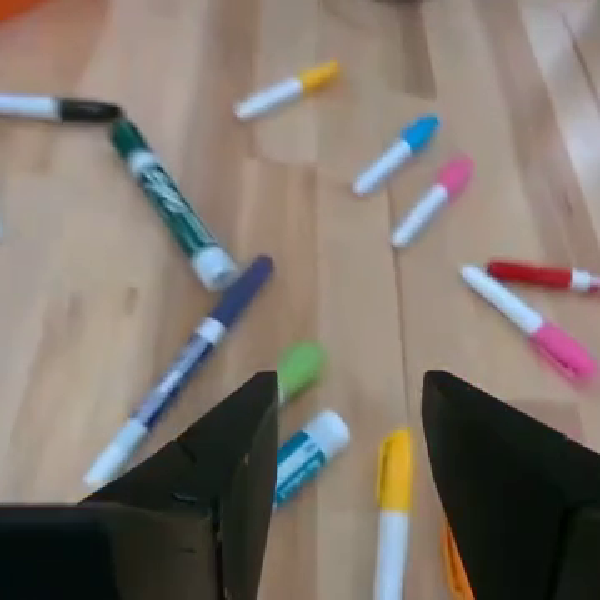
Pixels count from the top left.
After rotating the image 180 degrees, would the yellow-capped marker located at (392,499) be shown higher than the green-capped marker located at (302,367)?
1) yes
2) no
1)
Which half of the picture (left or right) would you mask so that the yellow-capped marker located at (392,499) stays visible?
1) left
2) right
1)
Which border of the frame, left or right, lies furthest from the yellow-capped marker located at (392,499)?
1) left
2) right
1)
